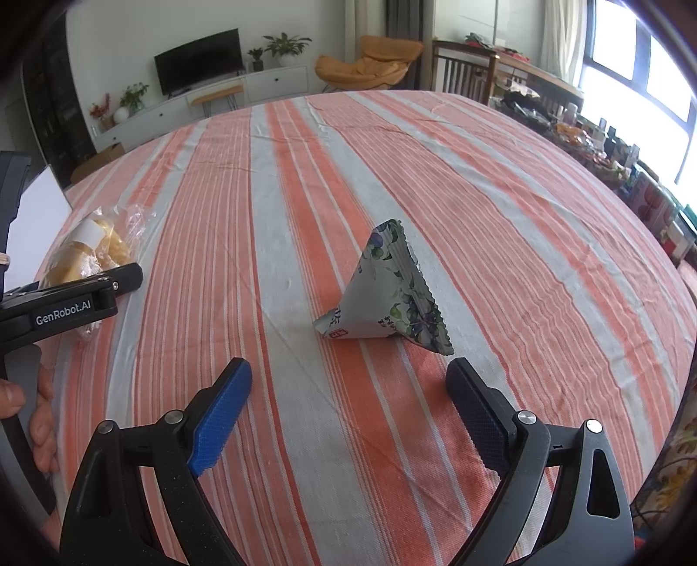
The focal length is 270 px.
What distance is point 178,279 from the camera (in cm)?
15.3

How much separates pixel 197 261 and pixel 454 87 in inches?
89.53

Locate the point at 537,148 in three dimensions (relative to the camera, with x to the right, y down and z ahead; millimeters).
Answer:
(308, -223, 305)

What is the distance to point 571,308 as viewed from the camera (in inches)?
5.13

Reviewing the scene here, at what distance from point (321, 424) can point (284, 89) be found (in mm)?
2803

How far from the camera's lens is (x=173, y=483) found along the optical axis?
4.1 centimetres

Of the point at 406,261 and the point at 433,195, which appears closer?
the point at 406,261

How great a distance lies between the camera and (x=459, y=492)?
79 millimetres

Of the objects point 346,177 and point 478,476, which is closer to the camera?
point 478,476

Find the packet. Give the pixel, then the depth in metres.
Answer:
[388, 292], 0.103 metres

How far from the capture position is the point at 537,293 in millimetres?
138

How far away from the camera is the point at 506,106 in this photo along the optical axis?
0.529 m

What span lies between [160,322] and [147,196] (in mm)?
194

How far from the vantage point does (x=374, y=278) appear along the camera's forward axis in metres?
0.104

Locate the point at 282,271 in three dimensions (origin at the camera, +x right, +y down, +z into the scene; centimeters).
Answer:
(-3.6, -0.9, 15.3)

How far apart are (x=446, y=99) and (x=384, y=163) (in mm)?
409

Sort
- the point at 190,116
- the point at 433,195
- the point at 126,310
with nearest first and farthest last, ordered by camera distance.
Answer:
1. the point at 126,310
2. the point at 433,195
3. the point at 190,116

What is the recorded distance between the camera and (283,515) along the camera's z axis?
0.077 m

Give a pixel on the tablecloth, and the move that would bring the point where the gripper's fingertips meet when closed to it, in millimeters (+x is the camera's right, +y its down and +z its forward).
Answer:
(305, 196), offset (-32, -108, 71)
